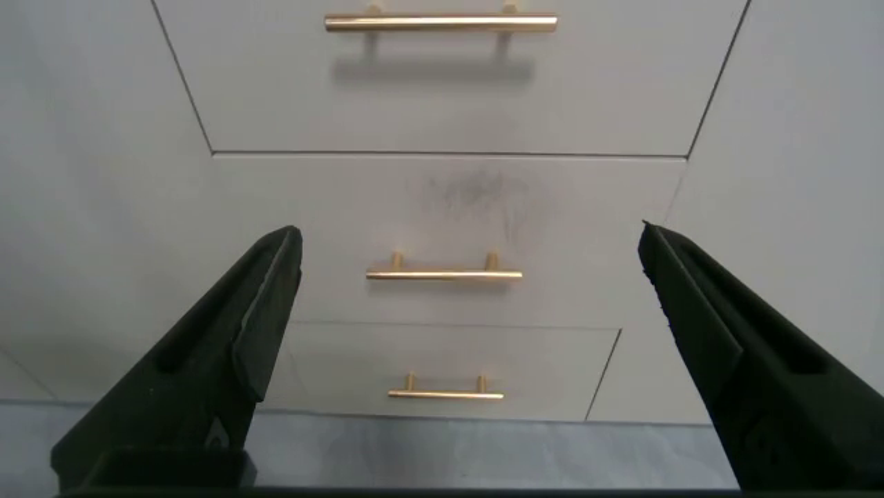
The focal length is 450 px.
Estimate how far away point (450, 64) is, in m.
0.32
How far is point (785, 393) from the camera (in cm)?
7.5
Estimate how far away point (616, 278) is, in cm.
46.9
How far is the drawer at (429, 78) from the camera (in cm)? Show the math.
True span ~ 38.4 cm
Opposite edges: (185, 78), (716, 78)
Span in pixels = 716 - 185 = 531 px
Depth = focal length * true span / span in pixels = 450 * 38.4 / 531 = 32.5 cm
